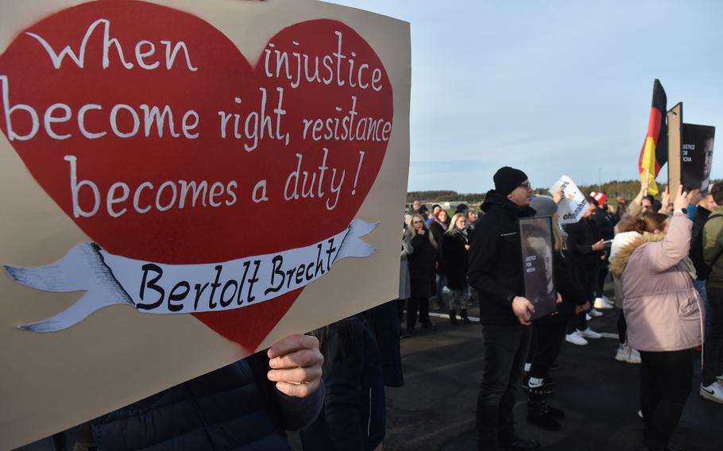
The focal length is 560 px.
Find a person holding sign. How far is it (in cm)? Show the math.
Pixel: (551, 324)
Endpoints: (542, 427), (556, 203)
Span in the image = sqrt((556 - 542)^2 + (427 - 203)^2) = 224 px
Real span ≈ 147.6 cm
Depth = focal length * real span / span in the image = 560 * 147.6 / 224 = 369.0 cm
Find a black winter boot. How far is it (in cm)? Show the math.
Pixel: (541, 410)
Endpoints: (530, 387), (550, 429)
Span in the image = sqrt((550 - 530)^2 + (429 - 387)^2) = 47 px
Real span ≈ 30.4 cm
Depth = focal length * real span / span in the image = 560 * 30.4 / 47 = 362.2 cm
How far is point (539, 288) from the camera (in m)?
3.082
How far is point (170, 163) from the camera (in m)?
1.337
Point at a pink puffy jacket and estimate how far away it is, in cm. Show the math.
Pixel: (659, 290)
Endpoints: (664, 350), (670, 218)
Span in the image = sqrt((670 - 664)^2 + (350 - 218)^2) = 132 px
Real span ≈ 73.0 cm
Depth = focal length * real span / span in the image = 560 * 73.0 / 132 = 309.7 cm
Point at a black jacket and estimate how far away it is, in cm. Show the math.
Pixel: (497, 258)
Endpoints: (494, 323), (499, 194)
Span in the image = sqrt((499 - 494)^2 + (323 - 194)^2) = 129 px
Real span ≈ 70.1 cm
Depth = focal length * real span / span in the image = 560 * 70.1 / 129 = 304.3 cm
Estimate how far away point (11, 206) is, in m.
1.199
